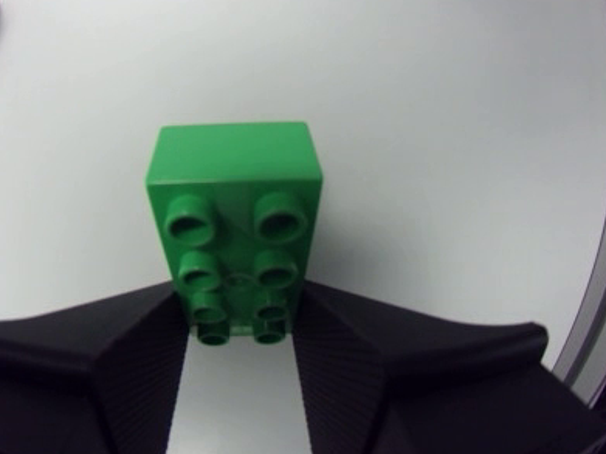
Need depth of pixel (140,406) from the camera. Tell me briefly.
Depth: 2.3 inches.

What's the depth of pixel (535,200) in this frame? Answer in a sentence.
It's roughly 5.0 inches from the lens.

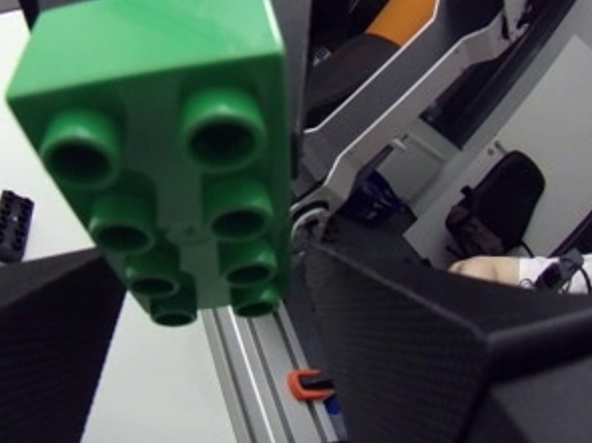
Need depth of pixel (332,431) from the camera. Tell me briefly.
Depth: 15.0 inches.

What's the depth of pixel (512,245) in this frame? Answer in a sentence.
It's roughly 113.8 inches from the lens.

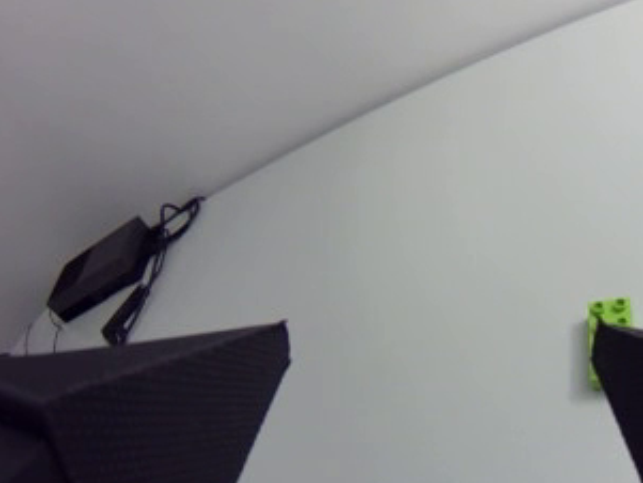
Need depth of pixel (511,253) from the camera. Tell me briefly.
Depth: 15.9 inches.

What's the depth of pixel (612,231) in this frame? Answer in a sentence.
It's roughly 13.9 inches from the lens.

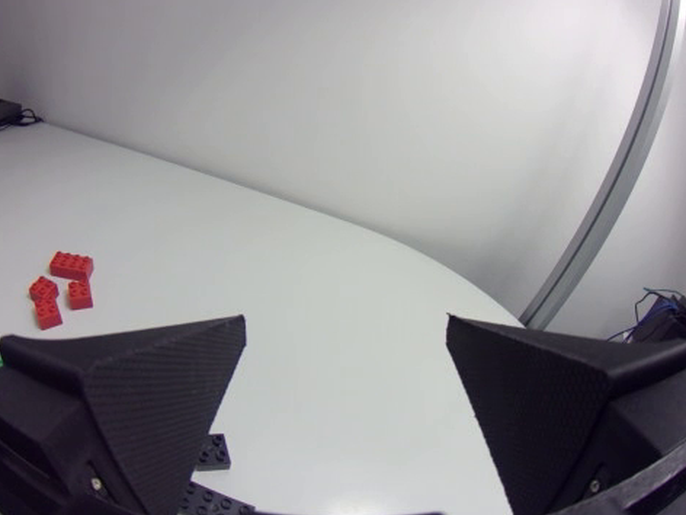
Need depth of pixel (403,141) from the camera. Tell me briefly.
Depth: 27.9 inches.

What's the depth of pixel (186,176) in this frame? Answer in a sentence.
It's roughly 27.8 inches from the lens.

